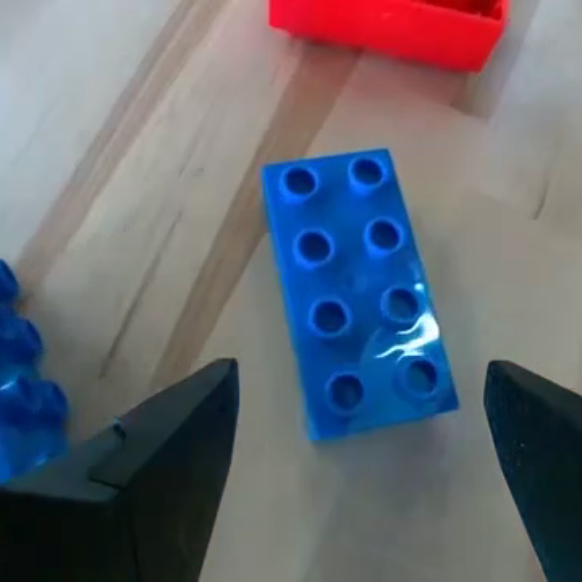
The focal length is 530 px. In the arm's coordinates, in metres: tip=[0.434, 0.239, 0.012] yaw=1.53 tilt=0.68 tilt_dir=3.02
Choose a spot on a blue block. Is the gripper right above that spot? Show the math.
Blue block: pixel (358, 291)
Spot straight below the gripper: (372, 386)
Offset right in the image ≈ -0.003 m
Offset up in the image ≈ 0.021 m
Image right, in the arm's axes = (cos(yaw), sin(yaw)) = (cos(1.53), sin(1.53)) = (0.041, 0.999)
Image up, in the arm's axes = (-sin(yaw), cos(yaw)) = (-0.999, 0.041)
Move = offset right × image right + offset up × image up = -0.003 × (0.041, 0.999) + 0.021 × (-0.999, 0.041) = (-0.021, -0.002) m
New position = tip + move = (0.434, 0.239) + (-0.021, -0.002) = (0.413, 0.237) m
Length of the move = √((-0.021)² + (-0.002)²) = 0.021 m
Lined up (within 0.02 m)? 0.021 ≥ 0.02, so no
